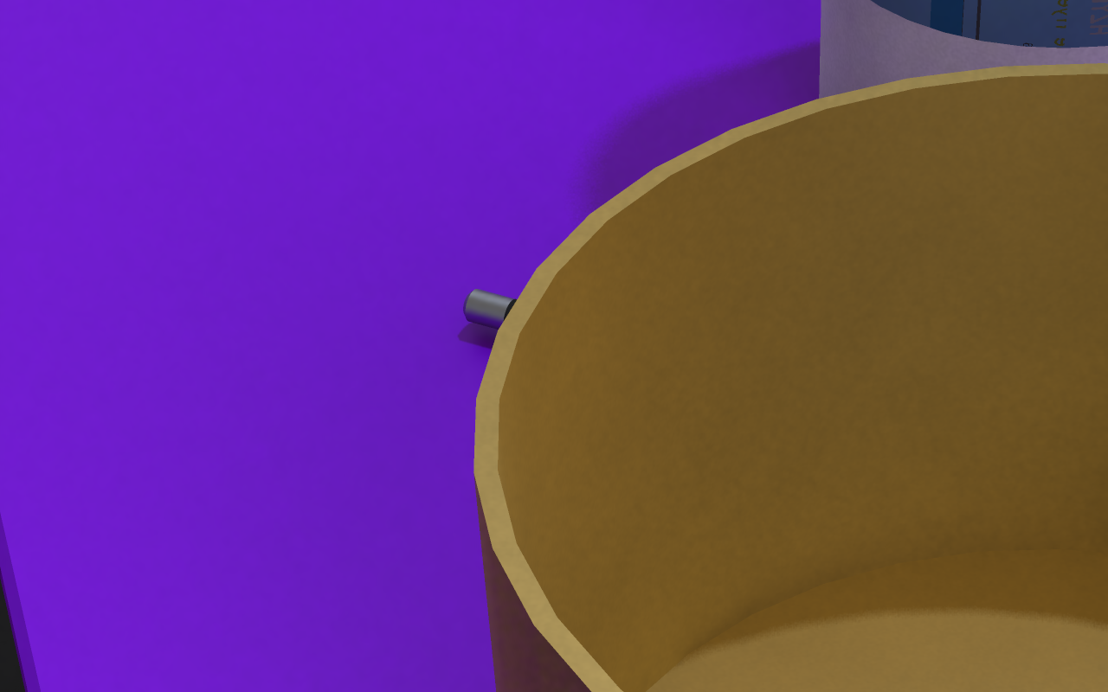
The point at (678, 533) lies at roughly 0.45 metres from the camera.
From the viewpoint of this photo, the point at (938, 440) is 0.47 metres away.
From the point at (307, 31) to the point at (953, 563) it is 0.22 metres.
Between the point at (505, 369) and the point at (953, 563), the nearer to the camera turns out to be the point at (505, 369).
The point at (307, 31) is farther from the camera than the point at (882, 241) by 0.19 metres.
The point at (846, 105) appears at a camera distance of 0.43 metres.
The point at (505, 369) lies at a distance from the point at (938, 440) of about 0.11 metres.
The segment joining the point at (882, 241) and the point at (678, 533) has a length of 0.06 metres.
